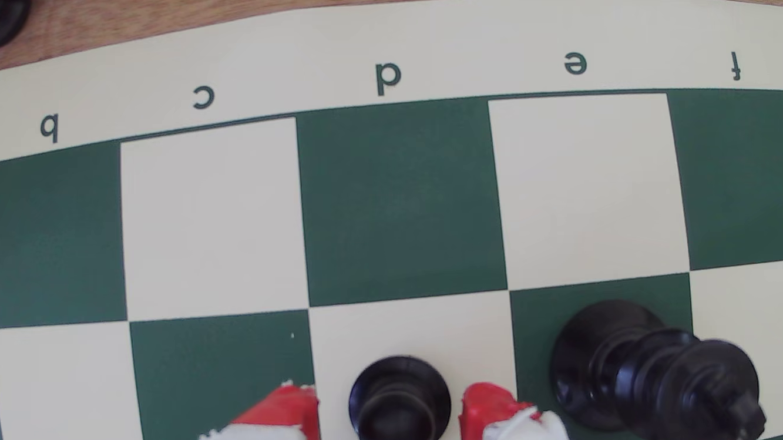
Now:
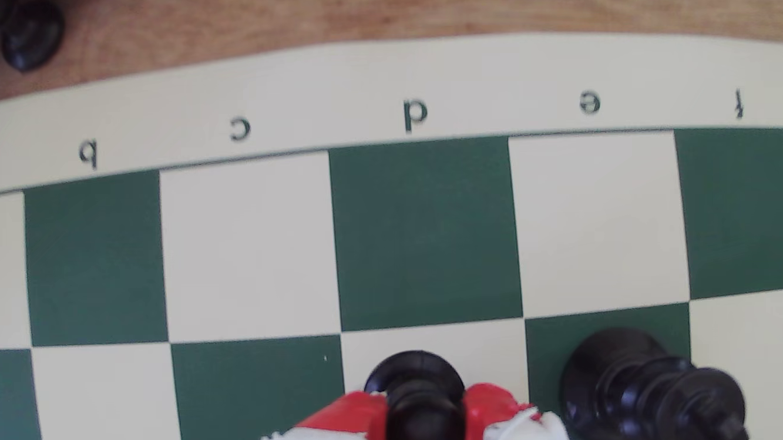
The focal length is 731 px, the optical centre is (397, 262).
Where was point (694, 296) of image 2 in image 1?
[694, 266]
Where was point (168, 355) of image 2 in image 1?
[127, 335]
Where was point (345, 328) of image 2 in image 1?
[313, 303]
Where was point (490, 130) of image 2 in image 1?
[468, 93]
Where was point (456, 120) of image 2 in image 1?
[432, 82]
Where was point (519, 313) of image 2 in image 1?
[503, 285]
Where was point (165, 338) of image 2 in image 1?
[124, 316]
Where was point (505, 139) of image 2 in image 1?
[485, 101]
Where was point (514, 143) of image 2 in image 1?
[495, 105]
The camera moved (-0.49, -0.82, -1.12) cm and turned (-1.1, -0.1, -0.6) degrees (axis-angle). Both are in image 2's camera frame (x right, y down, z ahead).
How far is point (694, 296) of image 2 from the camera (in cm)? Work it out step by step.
Same point in image 1: (694, 266)
Lens distortion: too large to triangulate
Estimated depth ~ 14.6 cm
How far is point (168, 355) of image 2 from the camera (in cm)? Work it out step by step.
Same point in image 1: (127, 335)
Lens distortion: too large to triangulate
Estimated depth ~ 14.9 cm
